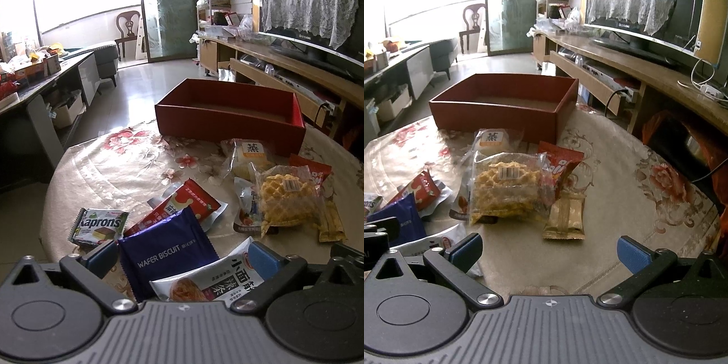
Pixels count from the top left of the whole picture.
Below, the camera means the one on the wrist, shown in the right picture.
Prompt: In this image, which is closer: pixel column 622, row 27 or the big TV near column 640, row 25? Use a full sentence.
Response: Weighing pixel column 622, row 27 against the big TV near column 640, row 25 for camera distance, the nearer is the big TV near column 640, row 25.

Prompt: How far into the scene is pixel column 470, row 25, counting from the camera in mm? Use a full sentence.
Response: In this image, the depth of pixel column 470, row 25 is roughly 2640 millimeters.

Prompt: How far is pixel column 625, row 255 from where the picture was taken in mm? Use a full sentence.
Response: Seen from the camera, pixel column 625, row 255 lies at a depth of 110 millimeters.

Prompt: Work out how far pixel column 463, row 257 is from the camera's viewpoint. (in mm) Use a full sentence.
Response: The distance between the lens and pixel column 463, row 257 is 99 millimeters.

Prompt: What depth does the camera see pixel column 588, row 52 at in mm? Use a full sentence.
Response: By my estimate, pixel column 588, row 52 is 519 millimeters from the camera.

Prompt: Tell me the distance from the camera to pixel column 642, row 137. (in mm) Use a full sentence.
Response: The camera depth at pixel column 642, row 137 is 509 millimeters.

Prompt: What's the depth of pixel column 446, row 123 in this frame in mm? Use a full sentence.
Response: The depth of pixel column 446, row 123 is 389 millimeters.

Prompt: Tell me the distance between pixel column 470, row 25 and the big TV near column 640, row 25. (in mm) Use a full sentence.
Response: From pixel column 470, row 25 to the big TV near column 640, row 25 it is 3379 millimeters.

